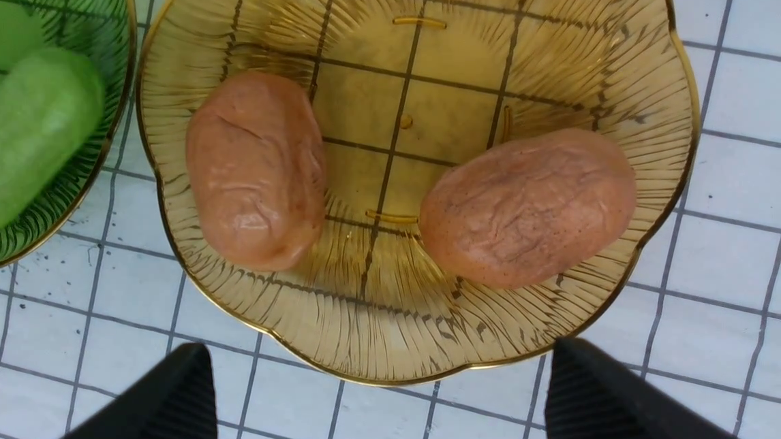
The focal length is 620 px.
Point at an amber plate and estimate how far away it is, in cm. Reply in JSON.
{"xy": [452, 61], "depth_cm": 32.1}
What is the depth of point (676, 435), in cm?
8.0
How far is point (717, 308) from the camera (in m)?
0.308
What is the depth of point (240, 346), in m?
0.336
